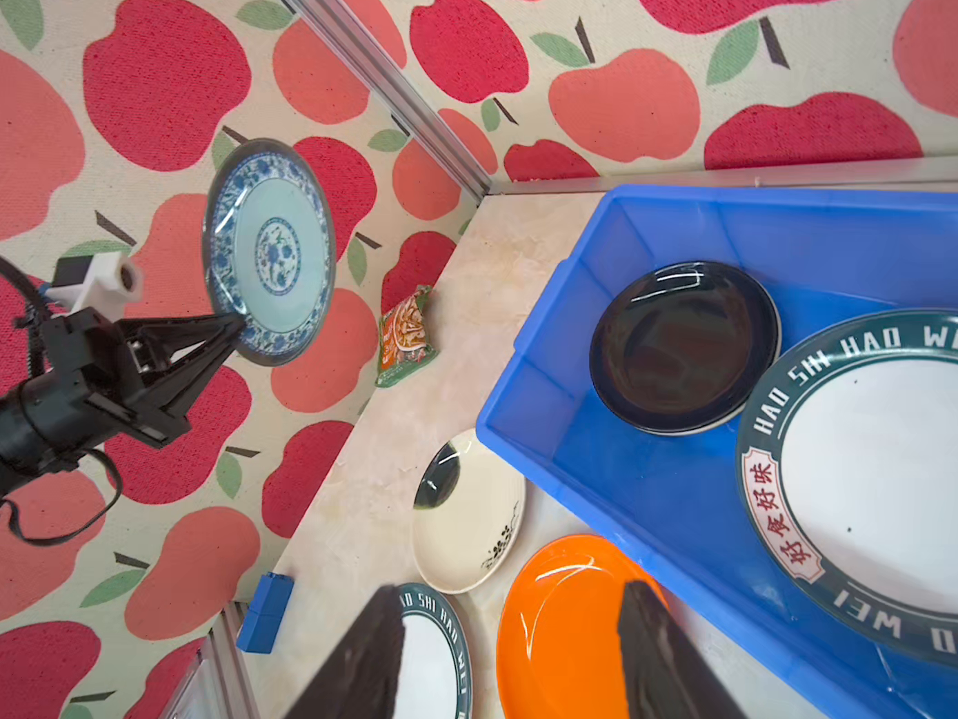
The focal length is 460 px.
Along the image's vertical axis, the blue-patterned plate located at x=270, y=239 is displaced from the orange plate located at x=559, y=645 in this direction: up.
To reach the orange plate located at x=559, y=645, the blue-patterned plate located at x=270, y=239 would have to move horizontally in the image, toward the right.
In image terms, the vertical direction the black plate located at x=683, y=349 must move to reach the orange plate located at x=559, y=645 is down.
